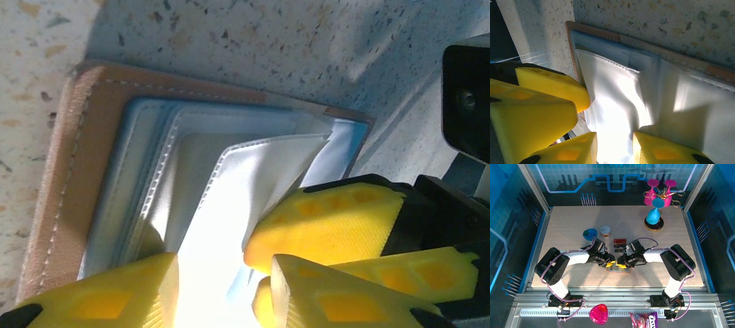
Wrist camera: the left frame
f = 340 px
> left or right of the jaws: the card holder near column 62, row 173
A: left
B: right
A: left
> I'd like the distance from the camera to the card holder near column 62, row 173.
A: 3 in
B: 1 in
A: 3 in
